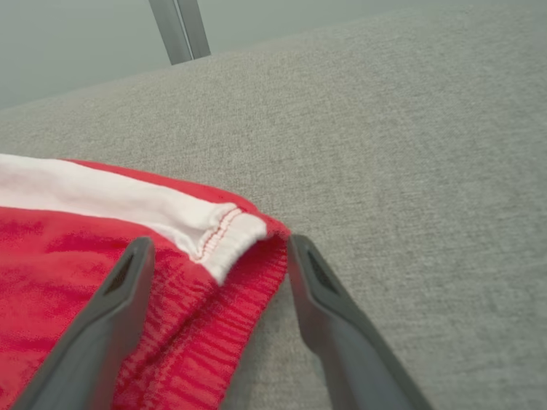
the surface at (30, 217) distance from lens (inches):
5.4
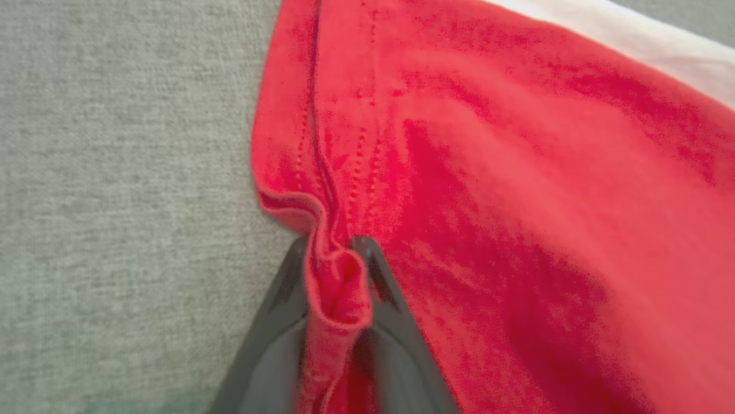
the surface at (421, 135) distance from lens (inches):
4.5
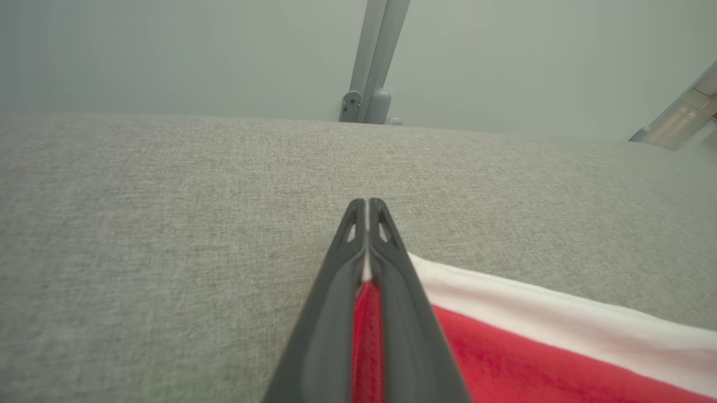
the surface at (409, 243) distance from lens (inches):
4.7
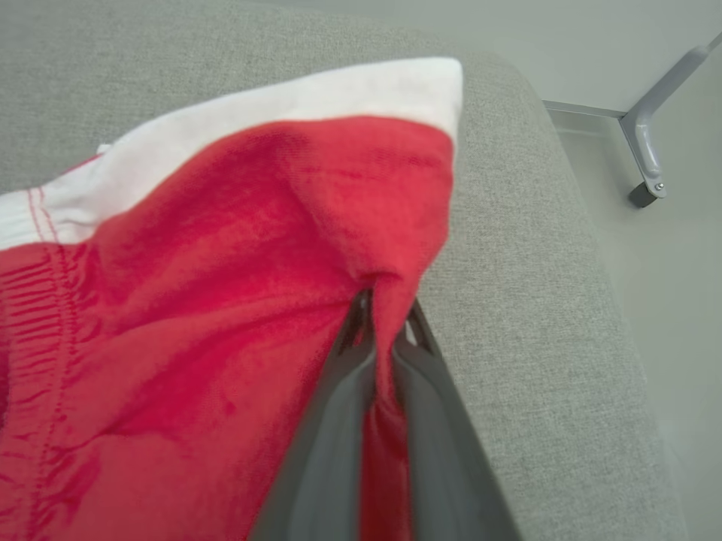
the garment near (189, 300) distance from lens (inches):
5.6
